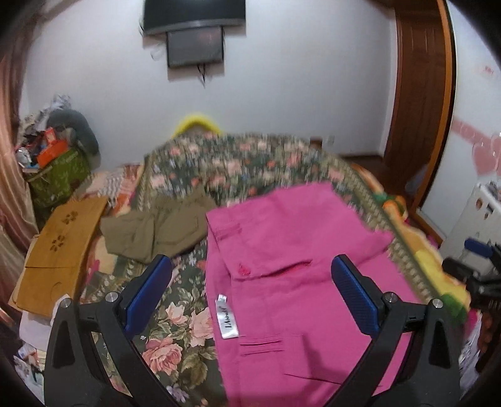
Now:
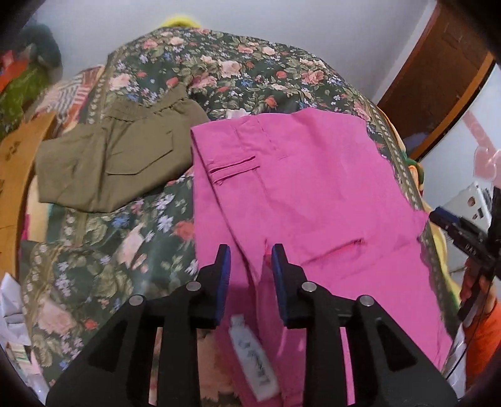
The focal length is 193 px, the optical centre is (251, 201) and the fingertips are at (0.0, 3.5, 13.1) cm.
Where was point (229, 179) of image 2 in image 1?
[225, 238]
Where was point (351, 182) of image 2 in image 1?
[310, 231]
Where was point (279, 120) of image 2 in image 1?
[257, 202]
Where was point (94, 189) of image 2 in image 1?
[148, 251]
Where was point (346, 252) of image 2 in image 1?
[297, 270]
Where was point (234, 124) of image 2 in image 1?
[229, 208]
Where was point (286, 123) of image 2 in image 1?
[261, 203]
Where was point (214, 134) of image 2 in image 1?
[218, 216]
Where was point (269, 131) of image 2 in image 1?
[249, 210]
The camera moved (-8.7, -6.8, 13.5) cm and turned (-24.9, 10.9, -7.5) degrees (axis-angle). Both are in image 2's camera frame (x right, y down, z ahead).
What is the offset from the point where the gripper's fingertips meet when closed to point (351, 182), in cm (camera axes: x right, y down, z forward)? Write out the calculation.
In image 1: (310, 231)
Lens distortion: too large to triangulate
Depth ≈ 23.2 cm
Right of the camera ≈ 13.4 cm
Down from the camera ≈ -2.5 cm
Offset = (right, down, depth) - fingertips = (13.4, -2.5, 23.2) - (0.0, 3.5, 13.1) = (13.4, -6.0, 10.1) cm
Would closing now pinch that exact spot? no
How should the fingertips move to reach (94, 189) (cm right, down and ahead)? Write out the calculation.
In image 1: (148, 251)
Lens distortion: too large to triangulate
Depth ≈ 21.0 cm
Right of the camera ≈ -22.8 cm
Down from the camera ≈ -1.8 cm
Offset = (right, down, depth) - fingertips = (-22.8, -1.8, 21.0) - (0.0, 3.5, 13.1) = (-22.8, -5.3, 7.9) cm
Would closing now pinch that exact spot? no
